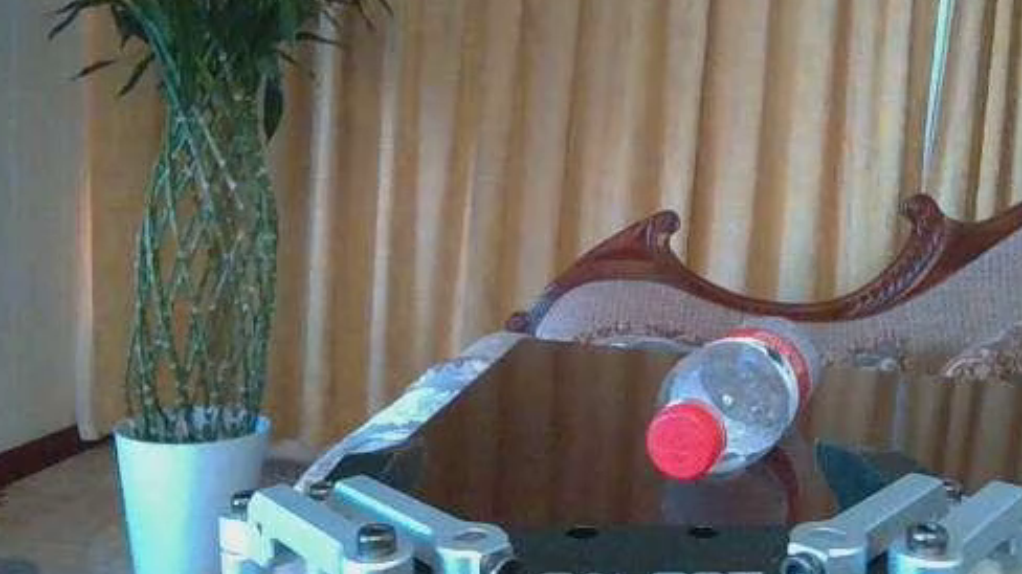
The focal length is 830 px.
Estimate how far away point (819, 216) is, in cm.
234.4
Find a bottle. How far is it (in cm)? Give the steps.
Position in the image: (734, 394)
Endpoints: (703, 346), (760, 458)
Size in the image = sqrt((760 - 703)^2 + (458 - 346)^2) = 126 px
True size: about 6.4 cm
Distance from the camera = focal length * true size / size in the image = 830 * 6.4 / 126 = 42.2 cm
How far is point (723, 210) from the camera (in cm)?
236.5
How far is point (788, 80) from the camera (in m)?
2.319
